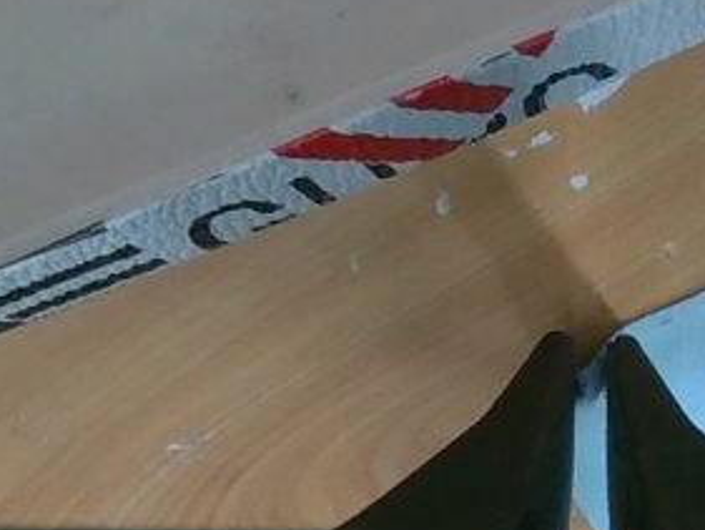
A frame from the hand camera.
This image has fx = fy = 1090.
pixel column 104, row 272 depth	97mm.
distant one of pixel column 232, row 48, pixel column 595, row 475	Pixel column 595, row 475.
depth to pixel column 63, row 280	97mm.
